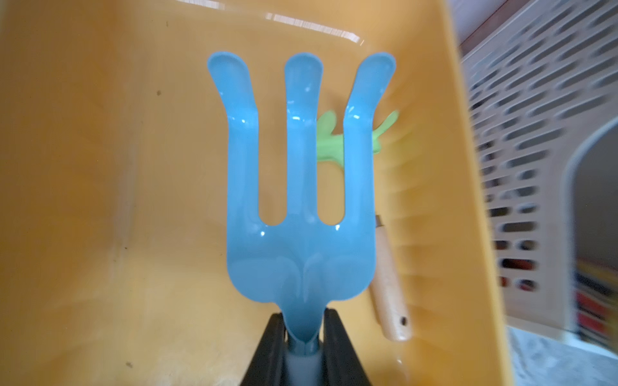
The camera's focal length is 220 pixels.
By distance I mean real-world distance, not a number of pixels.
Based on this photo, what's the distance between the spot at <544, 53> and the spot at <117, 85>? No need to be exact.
13 in

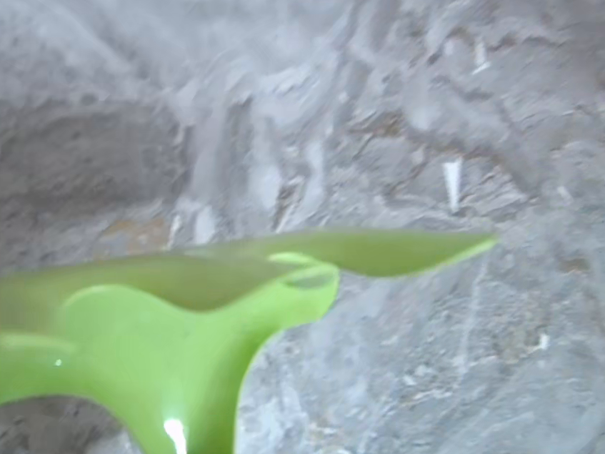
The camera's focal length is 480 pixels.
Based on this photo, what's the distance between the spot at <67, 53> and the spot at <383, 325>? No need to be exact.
5 in

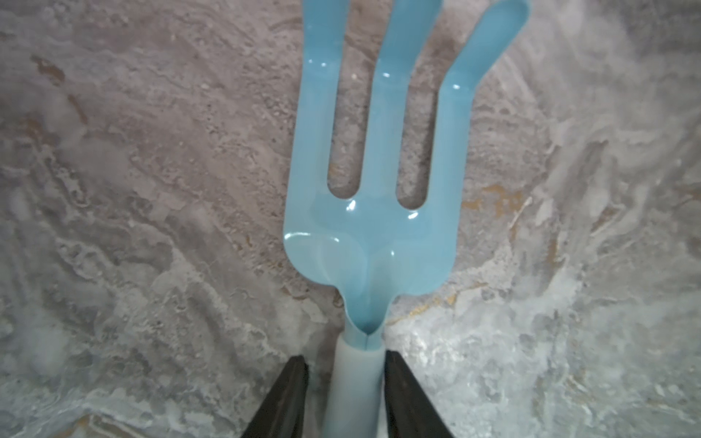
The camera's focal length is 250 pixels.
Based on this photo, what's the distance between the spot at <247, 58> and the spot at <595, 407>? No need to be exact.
8 in

